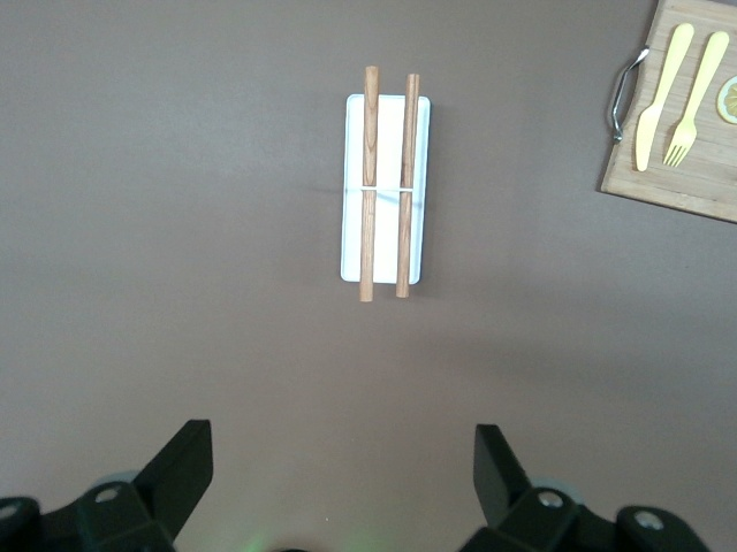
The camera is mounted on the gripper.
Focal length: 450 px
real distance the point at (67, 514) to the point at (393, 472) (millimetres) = 598
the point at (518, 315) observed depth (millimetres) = 609
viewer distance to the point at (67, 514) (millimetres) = 106
